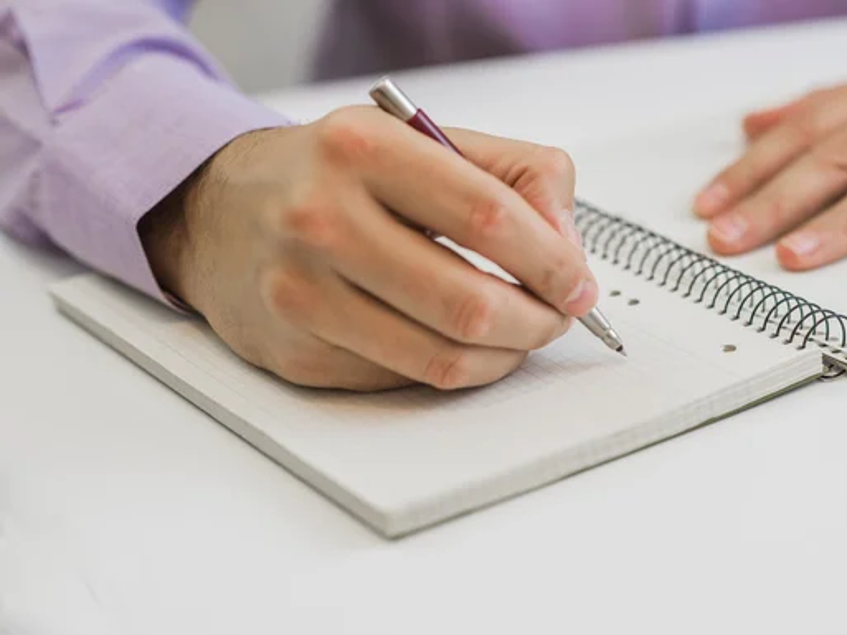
depth from camera for point 519,525
Answer in centimetres. No need to be exact.
=> 47 centimeters
Measure how far the metal spiral binding at pixel 714,284 and the pen at pixel 430,129 are from each other. Answer in centimetres. No need to be exact.
=> 13 centimeters
Give the depth of the metal spiral binding at pixel 714,284 relative to the camera. Answer in centimetres. No need to be exact.
=> 58 centimeters
